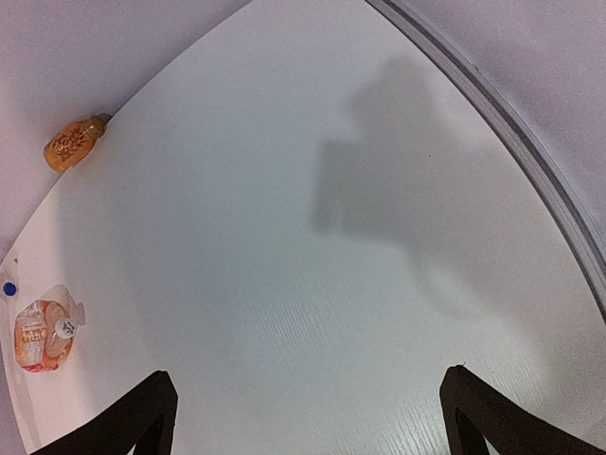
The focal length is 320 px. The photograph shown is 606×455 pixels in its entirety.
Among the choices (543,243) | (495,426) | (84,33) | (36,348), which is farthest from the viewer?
(36,348)

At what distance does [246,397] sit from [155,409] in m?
0.24

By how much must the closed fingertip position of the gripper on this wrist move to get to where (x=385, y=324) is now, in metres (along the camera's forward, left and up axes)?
(0.164, -0.067, -0.030)

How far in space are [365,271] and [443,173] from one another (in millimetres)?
111

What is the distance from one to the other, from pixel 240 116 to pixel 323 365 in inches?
11.22

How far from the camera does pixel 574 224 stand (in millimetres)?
210

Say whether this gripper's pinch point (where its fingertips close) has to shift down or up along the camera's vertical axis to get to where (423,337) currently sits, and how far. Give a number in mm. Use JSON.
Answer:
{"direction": "down", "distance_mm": 39}

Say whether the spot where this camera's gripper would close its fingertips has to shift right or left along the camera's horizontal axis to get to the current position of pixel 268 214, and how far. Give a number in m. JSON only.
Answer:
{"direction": "left", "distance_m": 0.037}

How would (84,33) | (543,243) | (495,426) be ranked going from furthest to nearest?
(84,33) → (543,243) → (495,426)

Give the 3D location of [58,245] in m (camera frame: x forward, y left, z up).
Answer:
(0.476, 0.454, -0.036)

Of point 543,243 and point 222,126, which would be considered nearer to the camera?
point 543,243

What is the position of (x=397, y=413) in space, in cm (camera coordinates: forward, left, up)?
(23.6, -7.9, -15.9)

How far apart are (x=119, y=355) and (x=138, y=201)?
0.21 metres

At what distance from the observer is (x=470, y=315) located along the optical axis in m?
0.23

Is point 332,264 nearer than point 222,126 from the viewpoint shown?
Yes

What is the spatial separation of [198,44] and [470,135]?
0.41 metres

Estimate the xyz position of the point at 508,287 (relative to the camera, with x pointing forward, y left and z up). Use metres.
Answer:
(0.225, -0.167, -0.050)

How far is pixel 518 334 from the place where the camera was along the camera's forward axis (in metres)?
0.21

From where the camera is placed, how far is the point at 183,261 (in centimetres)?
34.9

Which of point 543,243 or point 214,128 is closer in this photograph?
point 543,243

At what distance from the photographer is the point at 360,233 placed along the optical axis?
11.11 inches

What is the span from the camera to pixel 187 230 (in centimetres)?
35.5

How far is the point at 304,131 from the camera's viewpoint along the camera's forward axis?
32.5 centimetres

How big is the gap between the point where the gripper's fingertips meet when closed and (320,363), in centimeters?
19.0

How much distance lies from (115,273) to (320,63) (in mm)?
380

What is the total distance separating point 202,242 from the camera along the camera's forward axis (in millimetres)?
344

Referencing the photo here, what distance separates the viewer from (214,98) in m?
0.39
